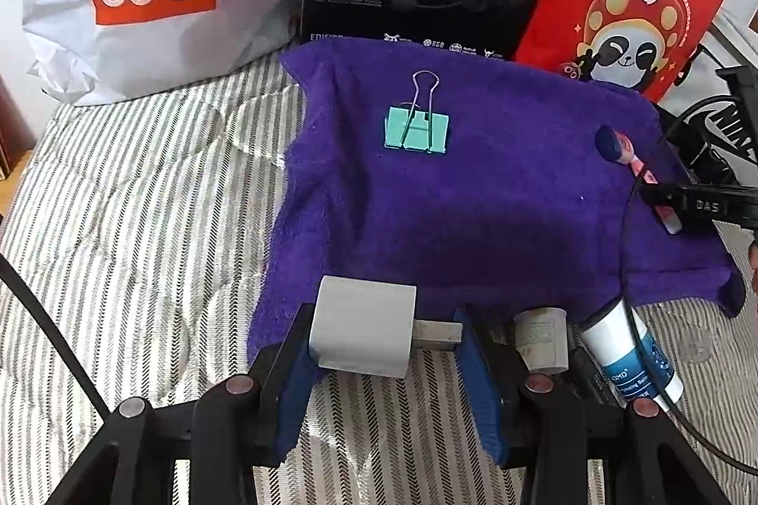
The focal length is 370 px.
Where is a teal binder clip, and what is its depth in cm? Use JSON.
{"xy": [417, 129], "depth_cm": 24.3}
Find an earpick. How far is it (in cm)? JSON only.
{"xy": [623, 149], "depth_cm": 28.6}
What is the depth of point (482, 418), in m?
0.077
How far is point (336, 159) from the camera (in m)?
0.185
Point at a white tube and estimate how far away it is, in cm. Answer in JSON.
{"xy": [633, 355], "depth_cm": 16.1}
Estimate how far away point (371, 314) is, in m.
0.102
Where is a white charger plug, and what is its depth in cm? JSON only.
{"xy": [364, 325], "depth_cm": 10.0}
